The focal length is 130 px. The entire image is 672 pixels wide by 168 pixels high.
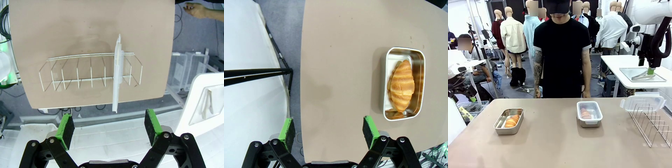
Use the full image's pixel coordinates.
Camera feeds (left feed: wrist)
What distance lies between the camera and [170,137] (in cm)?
9.0

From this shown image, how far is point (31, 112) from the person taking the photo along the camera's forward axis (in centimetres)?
159.5

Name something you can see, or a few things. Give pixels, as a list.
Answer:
- wire rack (77, 71)
- spare clear lid (117, 74)

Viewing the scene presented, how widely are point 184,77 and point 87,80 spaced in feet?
4.675

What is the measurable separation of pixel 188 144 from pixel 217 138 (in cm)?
207.5

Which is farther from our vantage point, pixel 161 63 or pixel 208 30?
pixel 208 30

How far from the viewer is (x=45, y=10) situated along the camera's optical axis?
323 millimetres

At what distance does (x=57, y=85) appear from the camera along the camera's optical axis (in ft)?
1.480

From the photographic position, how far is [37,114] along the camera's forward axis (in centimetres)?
161.2

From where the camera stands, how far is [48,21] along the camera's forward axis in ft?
1.122

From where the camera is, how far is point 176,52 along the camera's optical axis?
1.294 m

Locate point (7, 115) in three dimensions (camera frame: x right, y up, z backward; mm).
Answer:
(-1698, -477, -1497)

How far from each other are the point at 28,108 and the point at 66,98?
1534 millimetres

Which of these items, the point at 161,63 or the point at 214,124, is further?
the point at 214,124

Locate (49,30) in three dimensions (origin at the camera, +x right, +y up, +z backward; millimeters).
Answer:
(-210, 181, -358)

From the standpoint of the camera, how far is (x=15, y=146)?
1314 millimetres

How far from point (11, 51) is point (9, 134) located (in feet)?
6.476

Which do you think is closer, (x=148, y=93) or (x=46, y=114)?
(x=148, y=93)
